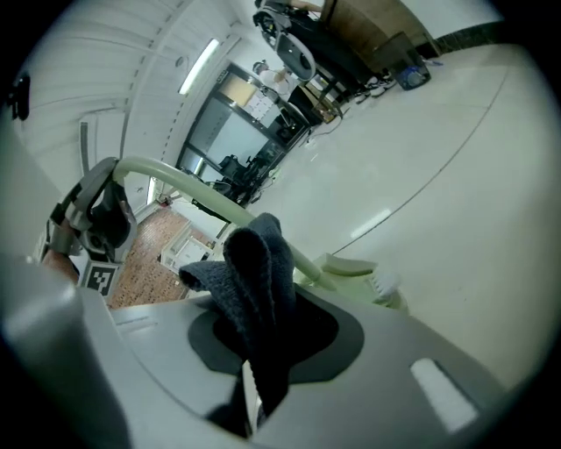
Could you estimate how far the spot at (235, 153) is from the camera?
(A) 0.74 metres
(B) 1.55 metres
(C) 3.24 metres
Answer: C
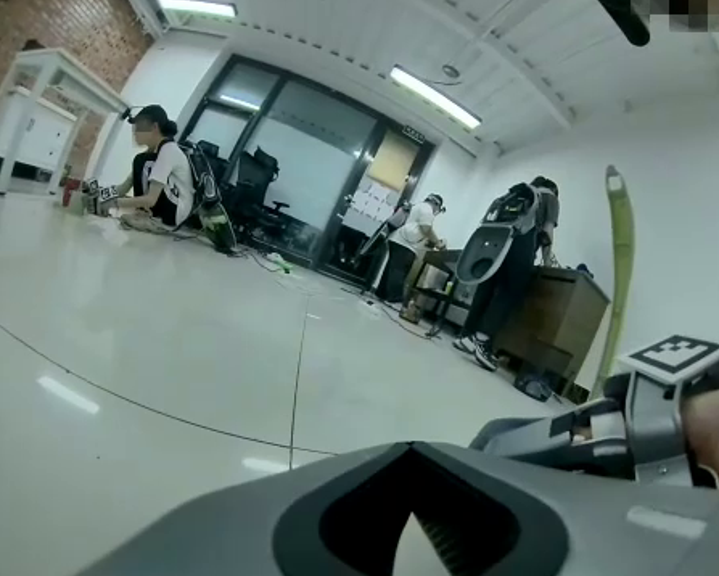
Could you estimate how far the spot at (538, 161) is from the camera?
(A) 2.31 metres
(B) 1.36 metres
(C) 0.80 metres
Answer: A
